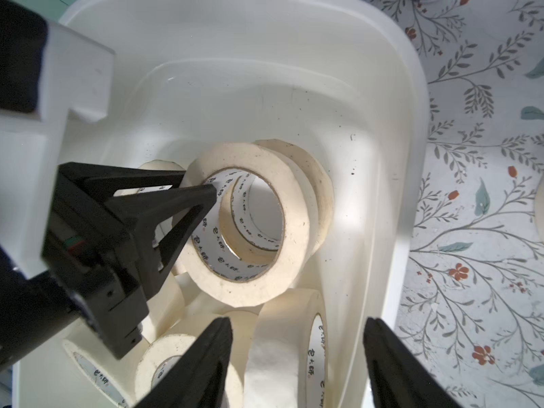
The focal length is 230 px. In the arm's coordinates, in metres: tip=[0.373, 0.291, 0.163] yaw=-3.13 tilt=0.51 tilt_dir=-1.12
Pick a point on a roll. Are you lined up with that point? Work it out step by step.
Roll: pixel (288, 353)
Spot straight below the gripper: (333, 250)
Gap right in the picture ~ -0.019 m
Gap up in the picture ~ -0.041 m
Picture right, in the arm's axes = (cos(yaw), sin(yaw)) = (cos(-3.13), sin(-3.13)) = (-1.000, -0.012)
Picture up, in the arm's axes = (-sin(yaw), cos(yaw)) = (0.012, -1.000)
Move = gap right * picture right + gap up * picture up = -0.019 * (-1.000, -0.012) + (-0.041) * (0.012, -1.000) = (0.019, 0.041) m
Target = tip + move = (0.373, 0.291) + (0.019, 0.041) = (0.392, 0.332) m
Distance to move = sqrt(0.019**2 + 0.041**2) = 0.045 m
Lined up (within 0.02 m)? 0.045 >= 0.02, so no
